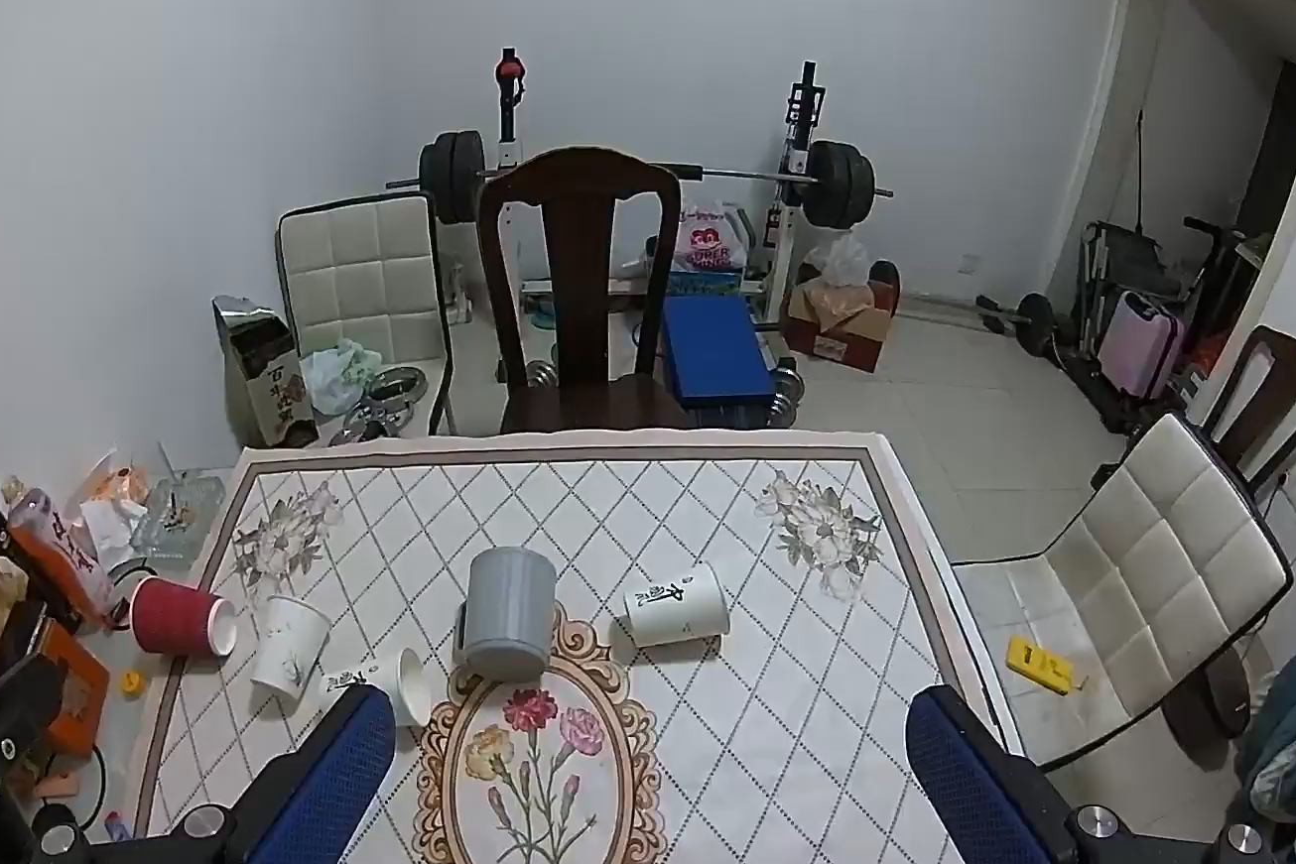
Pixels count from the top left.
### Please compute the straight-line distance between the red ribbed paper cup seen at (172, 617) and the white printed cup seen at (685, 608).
53.5 cm.

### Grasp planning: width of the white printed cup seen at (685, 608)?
5.8 cm.

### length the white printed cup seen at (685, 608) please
9.5 cm.

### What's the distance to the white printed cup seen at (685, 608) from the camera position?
55.9 cm.

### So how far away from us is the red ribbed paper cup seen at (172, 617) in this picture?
48.8 cm.

